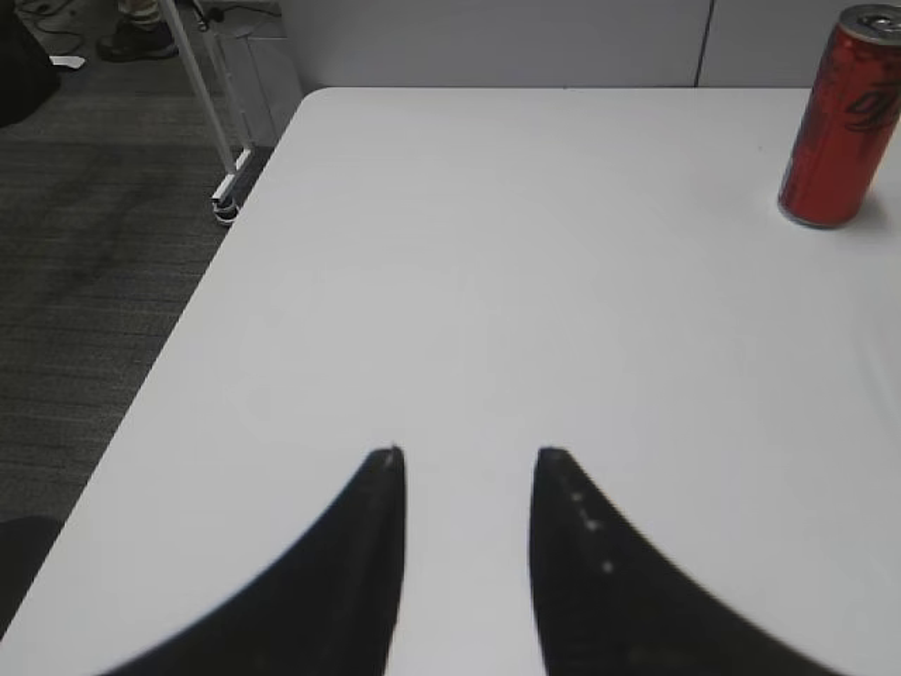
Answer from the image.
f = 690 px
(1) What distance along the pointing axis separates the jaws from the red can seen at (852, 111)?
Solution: 36.6 cm
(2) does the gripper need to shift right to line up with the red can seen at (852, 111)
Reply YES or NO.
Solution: YES
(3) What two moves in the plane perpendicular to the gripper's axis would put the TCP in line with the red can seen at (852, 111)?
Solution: right by 25.1 cm; up by 4.0 cm
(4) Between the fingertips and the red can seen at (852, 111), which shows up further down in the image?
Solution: the fingertips
